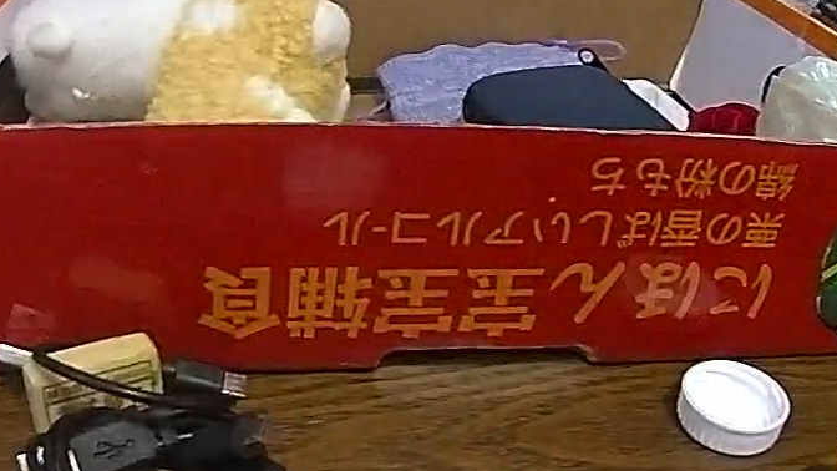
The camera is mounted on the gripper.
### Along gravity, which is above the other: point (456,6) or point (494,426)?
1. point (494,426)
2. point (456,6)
2

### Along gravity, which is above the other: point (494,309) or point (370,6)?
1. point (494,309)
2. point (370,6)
2

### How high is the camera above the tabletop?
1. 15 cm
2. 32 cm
1

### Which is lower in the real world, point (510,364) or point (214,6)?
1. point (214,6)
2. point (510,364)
2

